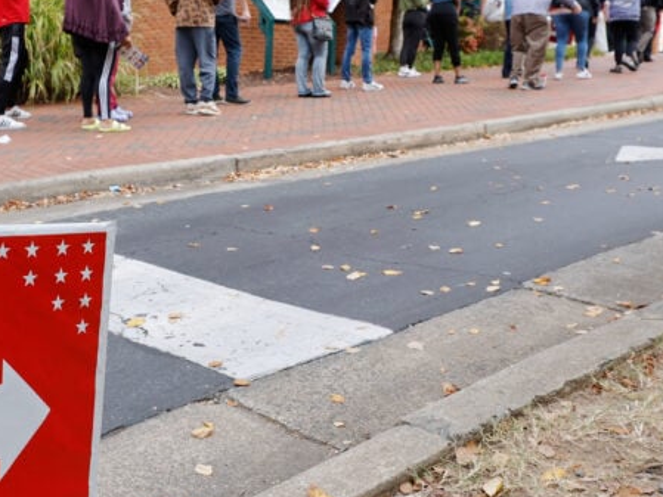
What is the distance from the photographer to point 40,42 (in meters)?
11.7

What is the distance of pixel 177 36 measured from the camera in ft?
36.9

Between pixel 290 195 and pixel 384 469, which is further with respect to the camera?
pixel 290 195

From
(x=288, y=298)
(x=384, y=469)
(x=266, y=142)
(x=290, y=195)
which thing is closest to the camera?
(x=384, y=469)

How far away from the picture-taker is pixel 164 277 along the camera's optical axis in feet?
17.1

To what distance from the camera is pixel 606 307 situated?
16.9 feet

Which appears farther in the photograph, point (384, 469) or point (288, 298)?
point (288, 298)

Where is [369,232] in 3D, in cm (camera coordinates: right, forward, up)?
(23, 649, 11)

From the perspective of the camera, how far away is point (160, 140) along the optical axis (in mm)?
9261

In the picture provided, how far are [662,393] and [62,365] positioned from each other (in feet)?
8.51

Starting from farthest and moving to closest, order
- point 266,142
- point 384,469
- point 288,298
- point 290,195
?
point 266,142 → point 290,195 → point 288,298 → point 384,469

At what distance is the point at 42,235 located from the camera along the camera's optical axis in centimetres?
198

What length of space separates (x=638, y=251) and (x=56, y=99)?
8313 millimetres

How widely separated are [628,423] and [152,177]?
498cm

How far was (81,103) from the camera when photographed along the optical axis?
36.5 ft

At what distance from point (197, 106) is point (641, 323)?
800cm

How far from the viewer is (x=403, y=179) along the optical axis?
27.5 feet

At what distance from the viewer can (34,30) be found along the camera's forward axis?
11.7m

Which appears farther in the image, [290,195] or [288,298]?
[290,195]

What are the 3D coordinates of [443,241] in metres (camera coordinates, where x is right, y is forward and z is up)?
(0.69, 6.33, 0.05)

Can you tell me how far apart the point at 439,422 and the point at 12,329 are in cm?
189

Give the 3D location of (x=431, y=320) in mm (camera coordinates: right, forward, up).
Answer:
(466, 4818, -351)

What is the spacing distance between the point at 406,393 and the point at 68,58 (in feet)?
30.7
